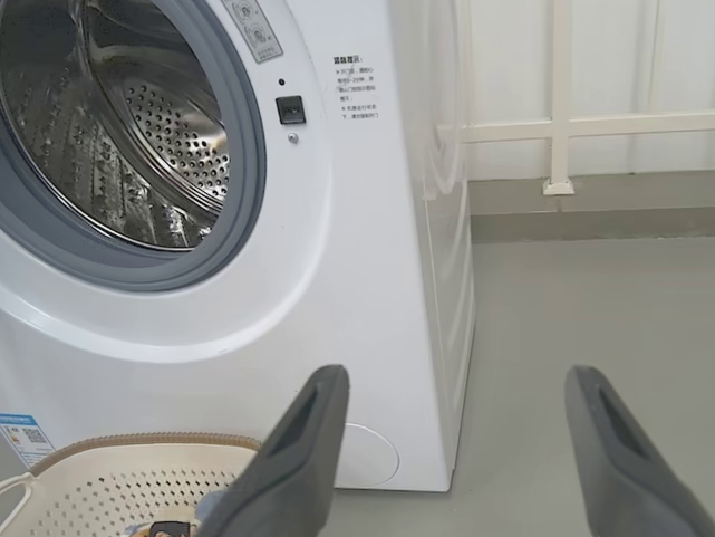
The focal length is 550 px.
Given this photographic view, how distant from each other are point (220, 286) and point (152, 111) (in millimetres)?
371

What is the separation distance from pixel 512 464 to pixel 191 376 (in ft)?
1.290

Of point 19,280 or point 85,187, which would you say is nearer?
point 19,280

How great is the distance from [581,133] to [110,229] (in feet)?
3.135

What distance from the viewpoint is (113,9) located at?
75.7 centimetres

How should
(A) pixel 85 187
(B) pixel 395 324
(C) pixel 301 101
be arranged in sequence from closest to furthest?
(C) pixel 301 101
(B) pixel 395 324
(A) pixel 85 187

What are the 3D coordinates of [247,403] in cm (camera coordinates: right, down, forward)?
(-12.0, 14.8, 61.7)

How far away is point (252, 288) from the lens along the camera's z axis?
560 millimetres

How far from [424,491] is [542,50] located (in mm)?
953

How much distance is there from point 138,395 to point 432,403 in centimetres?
33.4

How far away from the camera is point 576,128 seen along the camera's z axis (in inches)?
46.14

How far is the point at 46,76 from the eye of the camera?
0.732 metres

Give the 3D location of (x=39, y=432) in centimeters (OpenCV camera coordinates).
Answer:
(-39.5, 20.6, 73.0)

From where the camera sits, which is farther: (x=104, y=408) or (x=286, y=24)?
(x=104, y=408)

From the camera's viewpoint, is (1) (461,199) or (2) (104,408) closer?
(2) (104,408)

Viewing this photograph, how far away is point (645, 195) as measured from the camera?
116.1 cm

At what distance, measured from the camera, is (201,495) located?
648mm

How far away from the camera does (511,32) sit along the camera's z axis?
1160mm

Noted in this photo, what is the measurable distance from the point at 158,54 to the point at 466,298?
1.784 ft

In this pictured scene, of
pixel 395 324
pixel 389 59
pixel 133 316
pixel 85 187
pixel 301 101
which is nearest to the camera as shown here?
pixel 389 59

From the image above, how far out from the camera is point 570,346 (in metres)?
0.842

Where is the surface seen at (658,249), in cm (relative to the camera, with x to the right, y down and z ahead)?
(62.3, -4.0, 107.1)

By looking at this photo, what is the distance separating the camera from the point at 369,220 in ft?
1.546
